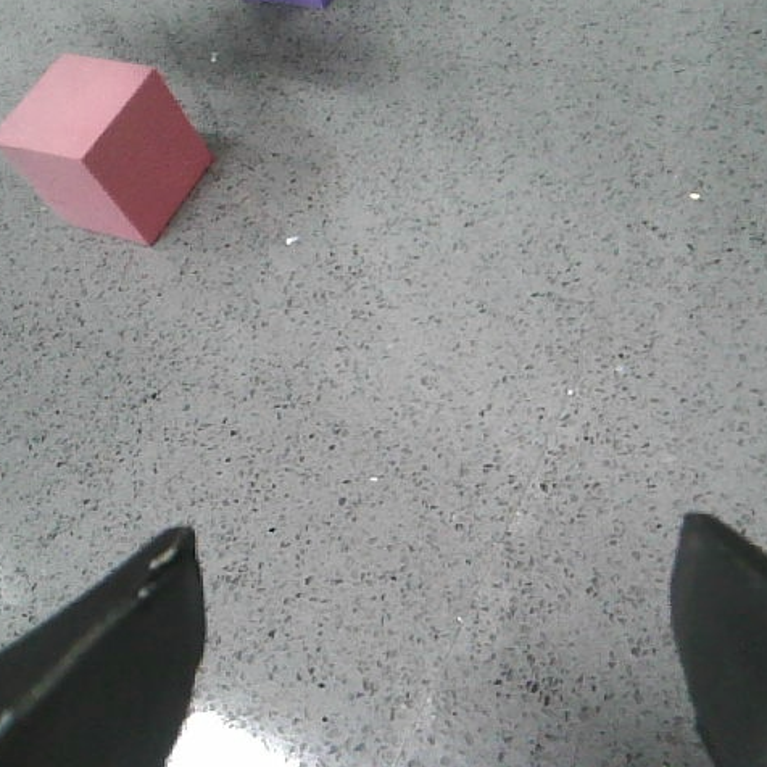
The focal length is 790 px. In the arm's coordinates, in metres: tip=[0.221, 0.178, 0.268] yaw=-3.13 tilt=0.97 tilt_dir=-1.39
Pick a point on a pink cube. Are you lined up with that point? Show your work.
Pink cube: at (102, 139)
Where the gripper would land, going straight down: (578, 745)
Offset right in the picture: about -0.171 m
Offset up in the picture: about 0.237 m
Picture right, in the arm's axes = (cos(yaw), sin(yaw)) = (cos(-3.13), sin(-3.13)) = (-1.000, -0.012)
Picture up, in the arm's axes = (-sin(yaw), cos(yaw)) = (0.012, -1.000)
Move = offset right * picture right + offset up * picture up = -0.171 * (-1.000, -0.012) + 0.237 * (0.012, -1.000) = (0.174, -0.235) m
Target = tip + move = (0.221, 0.178) + (0.174, -0.235) = (0.395, -0.057) m
Distance to move = sqrt(0.174^2 + (-0.235)^2) = 0.292 m
Lined up (within 0.02 m)? 0.292 >= 0.02, so no
